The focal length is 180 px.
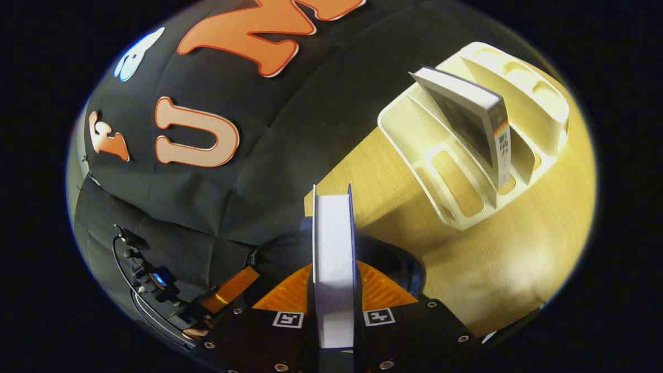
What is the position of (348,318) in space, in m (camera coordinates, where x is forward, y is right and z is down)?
(0.095, 0.013, 0.109)

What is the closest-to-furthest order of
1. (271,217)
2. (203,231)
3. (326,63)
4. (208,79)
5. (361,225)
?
(208,79) → (326,63) → (361,225) → (203,231) → (271,217)

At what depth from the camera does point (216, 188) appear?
1.927ft

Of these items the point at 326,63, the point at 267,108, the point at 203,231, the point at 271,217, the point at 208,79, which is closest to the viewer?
the point at 208,79

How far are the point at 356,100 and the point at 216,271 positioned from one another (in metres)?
0.97

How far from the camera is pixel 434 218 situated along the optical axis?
1.091 ft

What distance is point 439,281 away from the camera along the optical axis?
0.873 feet

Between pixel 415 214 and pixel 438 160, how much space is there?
0.15 meters

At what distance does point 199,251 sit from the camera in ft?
1.86

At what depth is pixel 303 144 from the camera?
1.749 ft

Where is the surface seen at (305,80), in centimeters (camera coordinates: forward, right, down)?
(35.5, -6.0, -28.9)

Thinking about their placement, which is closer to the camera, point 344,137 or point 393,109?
point 393,109

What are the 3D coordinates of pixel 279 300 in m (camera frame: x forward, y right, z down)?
(0.079, -0.029, 0.074)

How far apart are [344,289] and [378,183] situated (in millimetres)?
415

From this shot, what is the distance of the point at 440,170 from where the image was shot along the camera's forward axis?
0.34 m

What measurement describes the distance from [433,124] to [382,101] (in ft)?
0.73

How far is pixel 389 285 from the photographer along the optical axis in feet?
0.30

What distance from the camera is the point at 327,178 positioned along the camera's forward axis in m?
0.70

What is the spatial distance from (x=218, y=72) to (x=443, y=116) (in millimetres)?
483

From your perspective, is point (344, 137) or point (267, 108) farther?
point (344, 137)

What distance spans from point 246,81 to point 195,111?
0.516ft

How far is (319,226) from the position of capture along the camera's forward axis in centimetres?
13.7

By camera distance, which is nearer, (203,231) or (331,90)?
(331,90)
